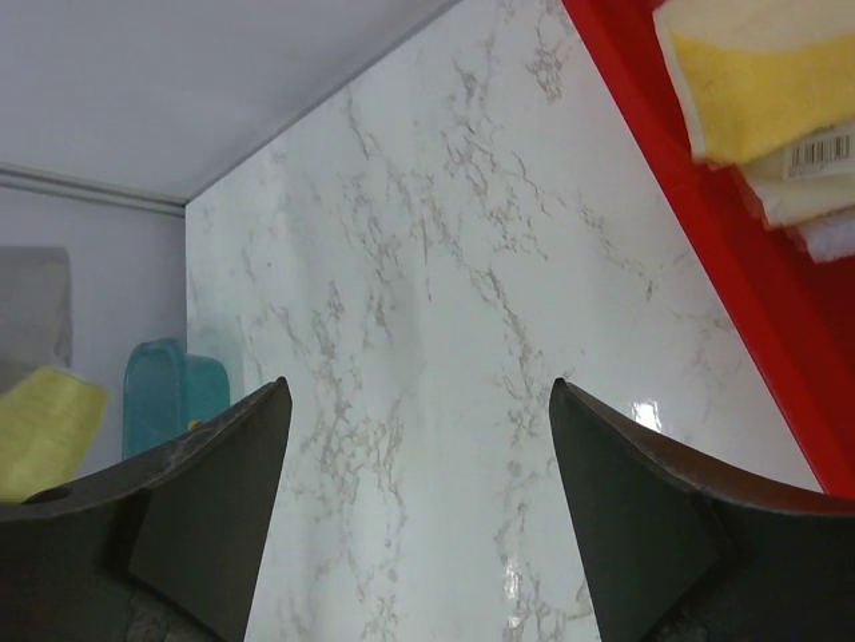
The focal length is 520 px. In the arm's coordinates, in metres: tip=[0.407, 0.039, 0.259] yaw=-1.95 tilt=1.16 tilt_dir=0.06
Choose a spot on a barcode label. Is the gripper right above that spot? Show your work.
Barcode label: at (820, 154)
Going straight down, the gripper lands at: (696, 384)
Error right in the picture ≈ 0.077 m
Error up in the picture ≈ 0.112 m
Picture right, in the arm's axes = (cos(yaw), sin(yaw)) = (cos(-1.95), sin(-1.95)) = (-0.370, -0.929)
Picture up, in the arm's axes = (-sin(yaw), cos(yaw)) = (0.929, -0.370)
Move = error right * picture right + error up * picture up = 0.077 * (-0.370, -0.929) + 0.112 * (0.929, -0.370) = (0.076, -0.113) m
Goal = tip + move = (0.407, 0.039) + (0.076, -0.113) = (0.483, -0.074) m
Length of the move = sqrt(0.076^2 + (-0.113)^2) = 0.136 m
Lined up (within 0.02 m)? 0.136 >= 0.02, so no
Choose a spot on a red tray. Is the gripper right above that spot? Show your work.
Red tray: at (791, 306)
Going straight down, the gripper lands at: (696, 384)
Error right in the picture ≈ 0.059 m
Error up in the picture ≈ 0.040 m
Picture right, in the arm's axes = (cos(yaw), sin(yaw)) = (cos(-1.95), sin(-1.95)) = (-0.370, -0.929)
Picture up, in the arm's axes = (-sin(yaw), cos(yaw)) = (0.929, -0.370)
Move = error right * picture right + error up * picture up = 0.059 * (-0.370, -0.929) + 0.040 * (0.929, -0.370) = (0.015, -0.070) m
Goal = tip + move = (0.407, 0.039) + (0.015, -0.070) = (0.422, -0.031) m
Length of the move = sqrt(0.015^2 + (-0.070)^2) = 0.072 m
Lined up (within 0.02 m)? 0.072 >= 0.02, so no
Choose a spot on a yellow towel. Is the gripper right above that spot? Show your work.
Yellow towel: at (762, 70)
Going straight down, the gripper lands at: (696, 384)
Error right in the picture ≈ 0.058 m
Error up in the picture ≈ 0.160 m
Picture right, in the arm's axes = (cos(yaw), sin(yaw)) = (cos(-1.95), sin(-1.95)) = (-0.370, -0.929)
Picture up, in the arm's axes = (-sin(yaw), cos(yaw)) = (0.929, -0.370)
Move = error right * picture right + error up * picture up = 0.058 * (-0.370, -0.929) + 0.160 * (0.929, -0.370) = (0.127, -0.113) m
Goal = tip + move = (0.407, 0.039) + (0.127, -0.113) = (0.534, -0.074) m
Length of the move = sqrt(0.127^2 + (-0.113)^2) = 0.170 m
Lined up (within 0.02 m)? 0.170 >= 0.02, so no
